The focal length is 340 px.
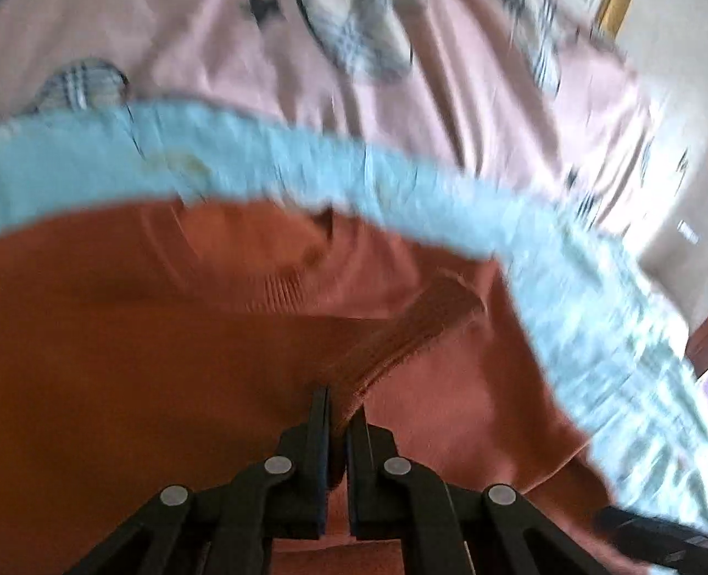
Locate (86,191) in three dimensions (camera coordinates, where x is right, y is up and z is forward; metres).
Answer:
(-0.215, 0.084, 0.204)

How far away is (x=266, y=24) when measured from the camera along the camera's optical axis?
0.856 ft

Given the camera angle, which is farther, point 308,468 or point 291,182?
point 291,182

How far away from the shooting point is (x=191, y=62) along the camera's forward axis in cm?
27.1

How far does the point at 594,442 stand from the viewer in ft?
0.752

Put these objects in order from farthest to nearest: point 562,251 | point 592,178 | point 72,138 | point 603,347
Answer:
1. point 592,178
2. point 562,251
3. point 603,347
4. point 72,138

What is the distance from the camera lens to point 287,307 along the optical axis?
21.9cm

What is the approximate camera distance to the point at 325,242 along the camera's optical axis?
0.853ft

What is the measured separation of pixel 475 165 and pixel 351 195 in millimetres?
228

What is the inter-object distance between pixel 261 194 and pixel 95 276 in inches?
6.33

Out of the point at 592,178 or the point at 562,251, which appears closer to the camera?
the point at 562,251

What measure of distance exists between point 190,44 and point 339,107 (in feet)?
0.615

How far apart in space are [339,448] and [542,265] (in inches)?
15.71

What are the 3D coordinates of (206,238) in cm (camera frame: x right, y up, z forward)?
(-9.7, 3.3, 20.7)

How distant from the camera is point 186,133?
0.934 ft

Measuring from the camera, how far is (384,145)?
399 mm

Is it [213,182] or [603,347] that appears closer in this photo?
[213,182]

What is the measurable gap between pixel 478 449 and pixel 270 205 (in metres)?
0.225

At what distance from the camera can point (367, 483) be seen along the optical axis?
2.85 inches

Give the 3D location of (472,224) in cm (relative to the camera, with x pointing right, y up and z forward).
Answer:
(14.3, 7.7, 38.8)

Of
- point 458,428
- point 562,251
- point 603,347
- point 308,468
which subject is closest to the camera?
point 308,468

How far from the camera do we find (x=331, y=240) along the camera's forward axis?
0.263 metres

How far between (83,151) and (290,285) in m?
0.247
